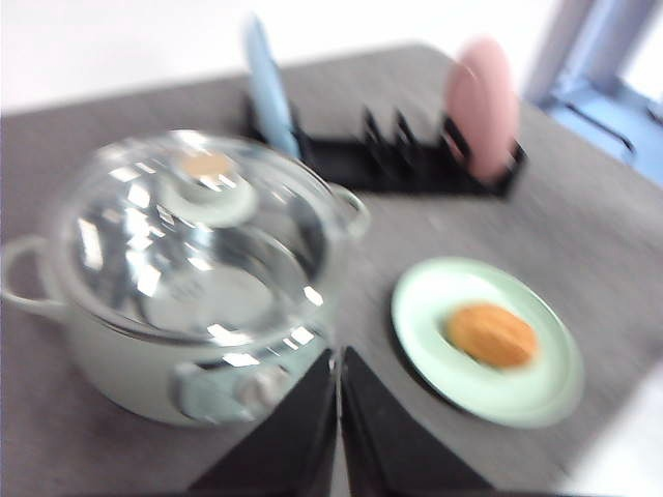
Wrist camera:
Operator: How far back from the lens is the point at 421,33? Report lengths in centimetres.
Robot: around 118.9cm
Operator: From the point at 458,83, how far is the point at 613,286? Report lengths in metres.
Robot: around 0.360m
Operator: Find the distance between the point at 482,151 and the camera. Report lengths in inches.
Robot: around 25.9in
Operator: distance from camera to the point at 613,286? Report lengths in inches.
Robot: around 25.7in
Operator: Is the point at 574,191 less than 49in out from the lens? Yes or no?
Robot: yes
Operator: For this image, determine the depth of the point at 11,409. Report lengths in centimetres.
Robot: around 39.8cm
